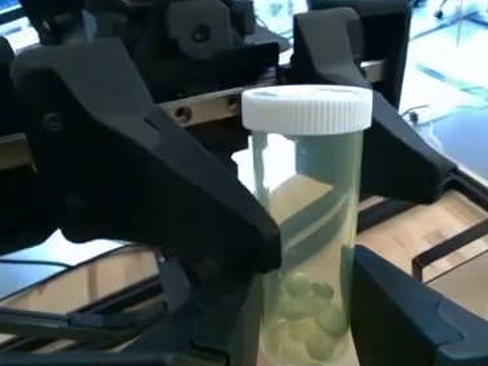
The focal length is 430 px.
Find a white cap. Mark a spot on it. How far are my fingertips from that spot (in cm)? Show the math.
Where the fingertips would meet: at (306, 263), depth ≈ 10.9 cm
White cap: at (293, 110), depth ≈ 8.1 cm
Ahead = object depth − fingertip depth = 8.1 − 10.9 = -2.8 cm
Right of the fingertips ≈ -0.5 cm
Down from the fingertips ≈ -3.4 cm
Straight-line distance = √(ahead² + right² + down²) = √((-2.8)² + (-0.5)² + (-3.4)²) = 4.4 cm
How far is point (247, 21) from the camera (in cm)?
13.5
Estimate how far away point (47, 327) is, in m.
0.474
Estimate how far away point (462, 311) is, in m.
0.070
